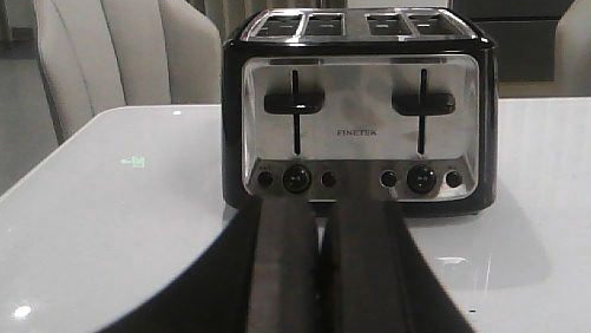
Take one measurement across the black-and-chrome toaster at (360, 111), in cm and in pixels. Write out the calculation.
Physical size ≈ 24.7 cm
Edges: (223, 111), (496, 111)
Size in the image = 496 - 223 = 273 px
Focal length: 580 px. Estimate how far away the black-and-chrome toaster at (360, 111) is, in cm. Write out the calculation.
Depth = focal length · physical size / size in the image = 580 · 24.7 / 273 = 52.5 cm
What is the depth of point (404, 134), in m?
0.528
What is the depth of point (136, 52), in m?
1.572
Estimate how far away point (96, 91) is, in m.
1.458
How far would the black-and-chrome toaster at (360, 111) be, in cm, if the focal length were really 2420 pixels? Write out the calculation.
Depth = focal length · physical size / size in the image = 2420 · 24.7 / 273 = 219.0 cm
